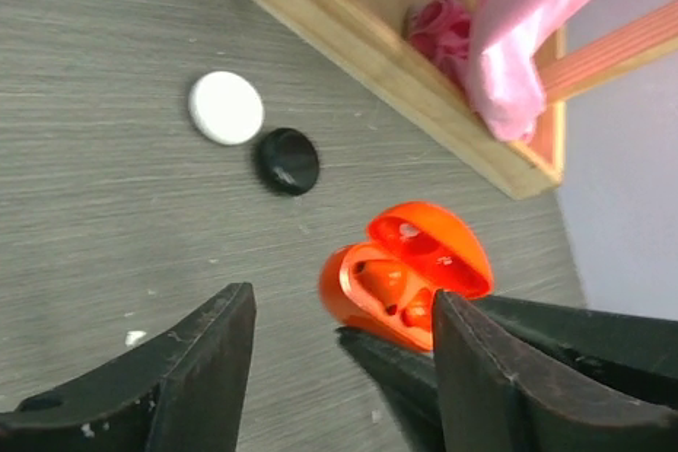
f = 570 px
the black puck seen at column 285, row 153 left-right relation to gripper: Left.
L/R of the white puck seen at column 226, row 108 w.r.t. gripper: Left.
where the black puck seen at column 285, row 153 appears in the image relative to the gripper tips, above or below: Above.
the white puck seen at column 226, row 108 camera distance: 371mm.
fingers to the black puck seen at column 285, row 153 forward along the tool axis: 209mm.
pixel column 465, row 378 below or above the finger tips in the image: Below.
